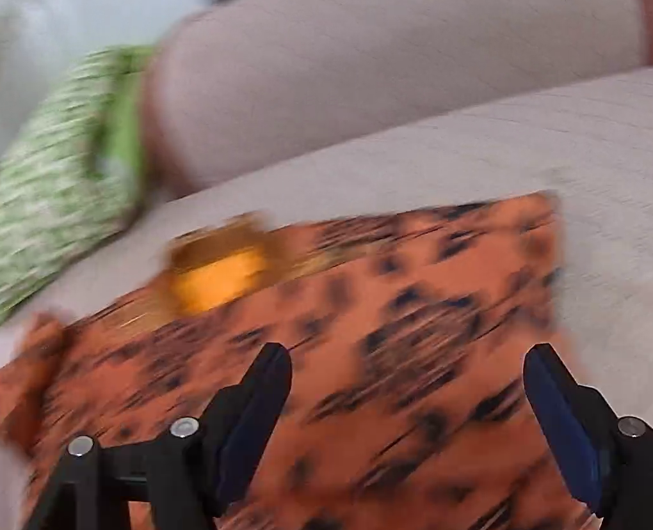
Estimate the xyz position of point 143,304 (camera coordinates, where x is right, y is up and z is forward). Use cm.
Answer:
(-19.0, -4.2, 37.5)

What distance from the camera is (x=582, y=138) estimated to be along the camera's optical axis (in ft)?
0.923

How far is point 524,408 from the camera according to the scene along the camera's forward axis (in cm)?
16.3

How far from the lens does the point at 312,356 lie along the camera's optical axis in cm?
24.6

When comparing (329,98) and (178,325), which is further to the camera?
(329,98)

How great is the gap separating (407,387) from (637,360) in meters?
0.126

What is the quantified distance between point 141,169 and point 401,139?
1.269 feet

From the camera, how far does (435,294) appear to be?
0.758ft

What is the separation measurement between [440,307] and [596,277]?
99 mm

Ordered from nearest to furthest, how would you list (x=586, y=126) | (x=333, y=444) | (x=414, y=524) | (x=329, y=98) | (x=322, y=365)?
1. (x=414, y=524)
2. (x=333, y=444)
3. (x=322, y=365)
4. (x=586, y=126)
5. (x=329, y=98)

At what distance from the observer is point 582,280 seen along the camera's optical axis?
0.662 feet

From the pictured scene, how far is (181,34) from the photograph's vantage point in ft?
1.689

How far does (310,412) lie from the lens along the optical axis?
0.732ft

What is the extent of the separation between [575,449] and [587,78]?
17.45 inches

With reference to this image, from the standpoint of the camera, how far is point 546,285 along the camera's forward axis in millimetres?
195

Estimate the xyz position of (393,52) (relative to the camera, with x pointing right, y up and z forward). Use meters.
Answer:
(0.067, 0.238, 0.394)

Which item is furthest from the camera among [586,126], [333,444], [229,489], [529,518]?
[586,126]

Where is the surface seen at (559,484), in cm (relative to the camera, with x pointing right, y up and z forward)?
(9.7, -10.1, 13.4)

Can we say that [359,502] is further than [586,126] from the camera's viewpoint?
No

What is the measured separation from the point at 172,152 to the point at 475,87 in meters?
0.423

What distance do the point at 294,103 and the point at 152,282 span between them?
0.263 m

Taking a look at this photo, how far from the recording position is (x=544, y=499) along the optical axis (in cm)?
13.3
